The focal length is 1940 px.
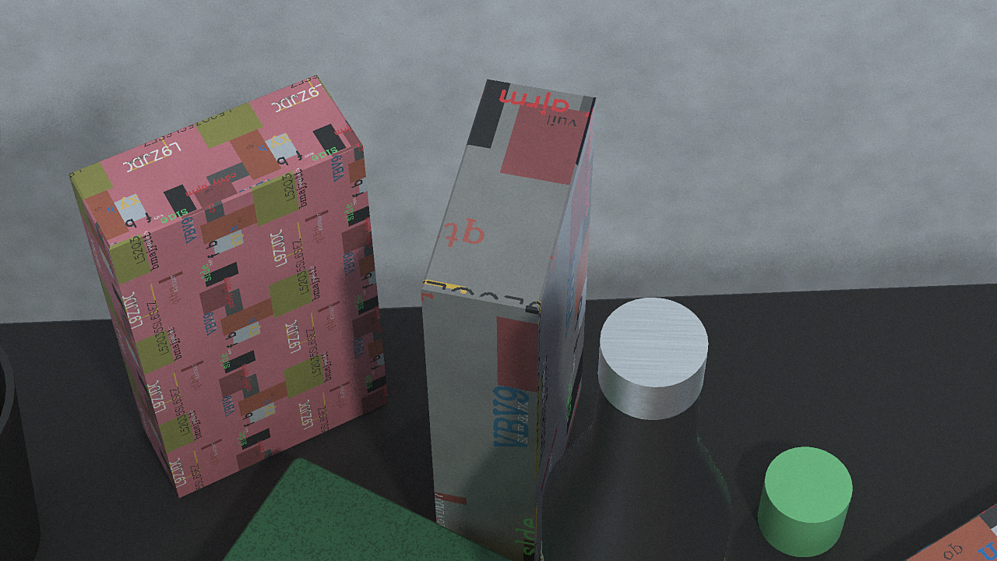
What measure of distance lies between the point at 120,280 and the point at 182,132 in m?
0.056

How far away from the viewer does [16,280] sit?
4.384ft

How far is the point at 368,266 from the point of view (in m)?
0.720

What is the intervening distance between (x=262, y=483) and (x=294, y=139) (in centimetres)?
17.3

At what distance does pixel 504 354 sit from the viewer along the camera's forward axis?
629mm

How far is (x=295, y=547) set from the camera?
28.37 inches

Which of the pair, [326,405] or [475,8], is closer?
[326,405]

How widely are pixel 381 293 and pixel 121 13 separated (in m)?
0.320

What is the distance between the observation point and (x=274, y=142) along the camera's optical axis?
0.665m

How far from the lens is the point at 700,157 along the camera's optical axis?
1260mm

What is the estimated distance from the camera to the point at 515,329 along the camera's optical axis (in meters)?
0.615

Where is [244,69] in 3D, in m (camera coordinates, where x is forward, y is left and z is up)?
(1.173, 0.154, 0.127)

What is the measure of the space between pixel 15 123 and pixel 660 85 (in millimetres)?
400

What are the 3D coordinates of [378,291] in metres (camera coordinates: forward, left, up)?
(1.365, 0.084, -0.007)

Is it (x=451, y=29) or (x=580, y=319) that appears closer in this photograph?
(x=580, y=319)

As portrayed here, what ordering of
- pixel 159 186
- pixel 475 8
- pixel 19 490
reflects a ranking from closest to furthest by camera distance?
pixel 159 186 → pixel 19 490 → pixel 475 8

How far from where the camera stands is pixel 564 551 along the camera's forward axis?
602 mm

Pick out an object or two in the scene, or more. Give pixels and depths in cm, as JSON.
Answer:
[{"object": "box", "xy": [509, 313], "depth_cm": 60.9}]
